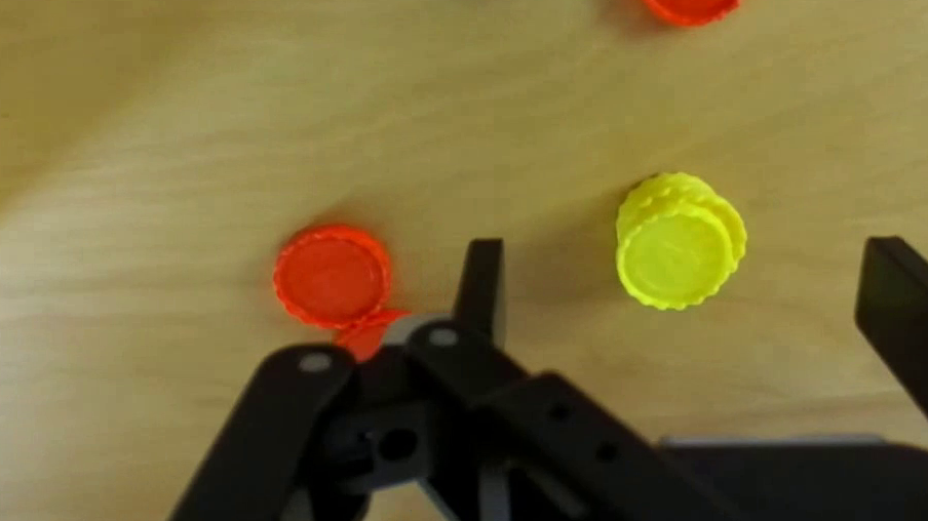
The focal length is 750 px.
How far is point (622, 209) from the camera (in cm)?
21.6
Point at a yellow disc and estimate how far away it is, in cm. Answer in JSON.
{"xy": [672, 248], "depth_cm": 20.7}
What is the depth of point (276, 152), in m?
0.199
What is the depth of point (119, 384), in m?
0.222
